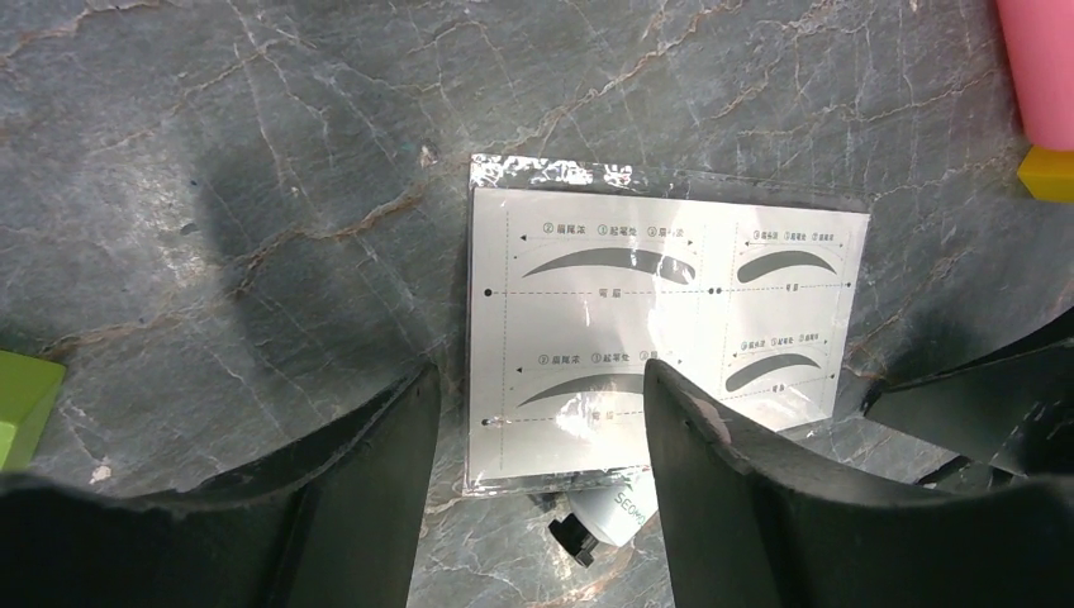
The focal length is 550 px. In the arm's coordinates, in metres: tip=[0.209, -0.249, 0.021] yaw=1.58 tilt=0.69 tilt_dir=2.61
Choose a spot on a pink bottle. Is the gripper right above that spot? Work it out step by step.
Pink bottle: pixel (1049, 101)
Spot straight below the gripper: (521, 356)
Offset right in the image ≈ 0.198 m
Offset up in the image ≈ 0.073 m
Image right, in the arm's axes = (cos(yaw), sin(yaw)) = (cos(1.58), sin(1.58)) = (-0.009, 1.000)
Image up, in the arm's axes = (-sin(yaw), cos(yaw)) = (-1.000, -0.009)
Move = offset right × image right + offset up × image up = 0.198 × (-0.009, 1.000) + 0.073 × (-1.000, -0.009) = (-0.075, 0.197) m
New position = tip + move = (0.209, -0.249) + (-0.075, 0.197) = (0.134, -0.052) m
Distance to move = √((-0.075)² + 0.197²) = 0.211 m
Lined up (within 0.02 m)? 0.211 ≥ 0.02, so no
